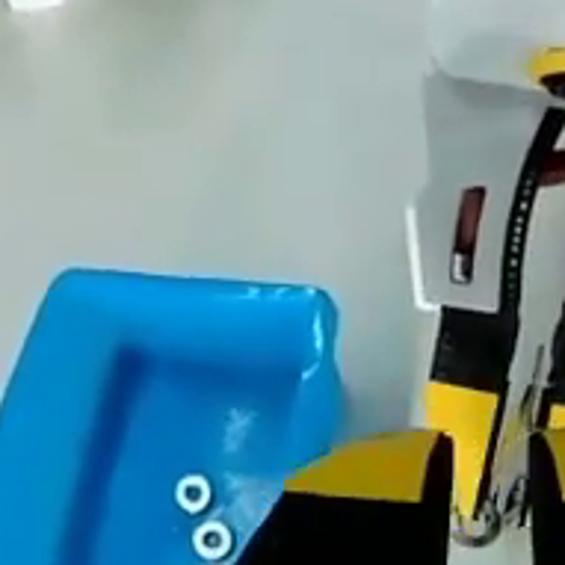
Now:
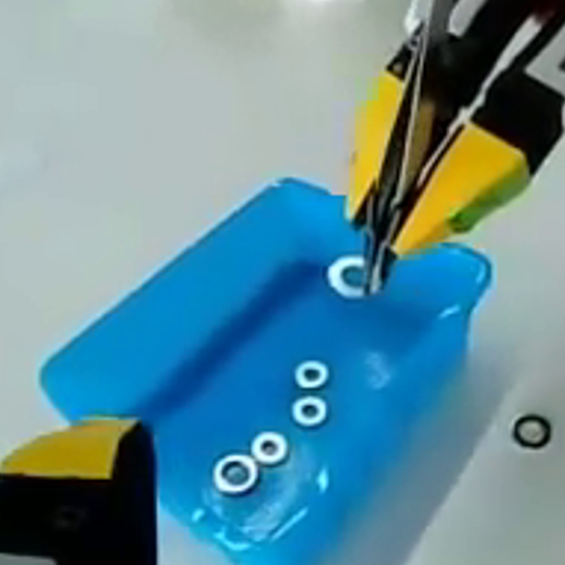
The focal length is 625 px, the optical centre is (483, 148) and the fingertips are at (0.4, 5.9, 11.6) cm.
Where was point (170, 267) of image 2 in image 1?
out of view
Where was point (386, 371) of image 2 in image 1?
[268, 451]
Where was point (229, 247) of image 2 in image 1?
[47, 371]
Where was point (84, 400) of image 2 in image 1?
out of view
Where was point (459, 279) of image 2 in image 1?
[305, 327]
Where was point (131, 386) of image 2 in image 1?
out of view
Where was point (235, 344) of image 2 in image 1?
[102, 484]
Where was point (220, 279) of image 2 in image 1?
[56, 415]
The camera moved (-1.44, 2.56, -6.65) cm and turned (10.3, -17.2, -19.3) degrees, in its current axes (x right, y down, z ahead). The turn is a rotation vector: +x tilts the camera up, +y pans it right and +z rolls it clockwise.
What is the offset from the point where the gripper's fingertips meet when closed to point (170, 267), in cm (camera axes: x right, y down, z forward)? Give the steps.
Match in image 1: out of view, so can't triangulate
Depth by eye ≈ 24.2 cm
Right of the camera ≈ -13.5 cm
Down from the camera ≈ 5.1 cm
Offset = (right, down, depth) - fingertips = (-13.5, 5.1, 24.2) - (0.4, 5.9, 11.6) = (-13.9, -0.8, 12.6) cm
Between the fingers? no
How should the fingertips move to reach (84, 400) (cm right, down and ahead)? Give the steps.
Match in image 1: out of view, so can't triangulate
Depth by eye ≈ 19.9 cm
Right of the camera ≈ -16.1 cm
Down from the camera ≈ 10.2 cm
Offset = (right, down, depth) - fingertips = (-16.1, 10.2, 19.9) - (0.4, 5.9, 11.6) = (-16.5, 4.3, 8.3) cm
Between the fingers? no
